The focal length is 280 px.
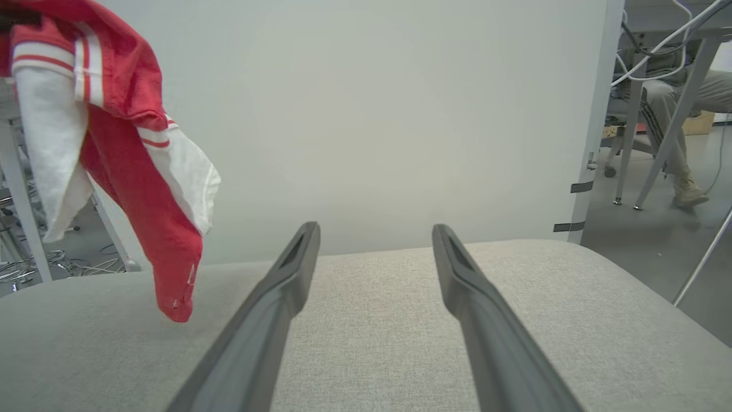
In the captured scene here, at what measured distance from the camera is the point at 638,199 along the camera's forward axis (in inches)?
49.41

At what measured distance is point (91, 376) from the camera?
0.28m

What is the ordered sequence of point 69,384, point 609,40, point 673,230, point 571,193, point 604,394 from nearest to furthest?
1. point 604,394
2. point 69,384
3. point 609,40
4. point 571,193
5. point 673,230

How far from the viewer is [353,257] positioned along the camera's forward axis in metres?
0.48

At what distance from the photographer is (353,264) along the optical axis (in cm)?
44.8

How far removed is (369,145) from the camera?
0.59 metres

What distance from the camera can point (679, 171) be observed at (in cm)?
113.3

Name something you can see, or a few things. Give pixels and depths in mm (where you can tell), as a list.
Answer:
- pale wall [372,114]: 569 mm
- garment [131,172]

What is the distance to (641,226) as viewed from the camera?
3.697ft

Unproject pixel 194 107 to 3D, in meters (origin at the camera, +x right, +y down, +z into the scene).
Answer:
(-0.373, -0.212, 0.600)

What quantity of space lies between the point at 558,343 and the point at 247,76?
654mm

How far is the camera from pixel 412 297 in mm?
348

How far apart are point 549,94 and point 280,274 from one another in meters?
0.62

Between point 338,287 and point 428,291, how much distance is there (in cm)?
11.9

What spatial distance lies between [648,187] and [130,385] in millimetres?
1795

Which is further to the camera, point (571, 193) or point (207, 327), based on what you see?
point (571, 193)

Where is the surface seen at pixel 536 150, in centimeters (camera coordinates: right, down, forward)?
(34.8, -11.1, 56.4)

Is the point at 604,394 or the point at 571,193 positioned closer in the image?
the point at 604,394
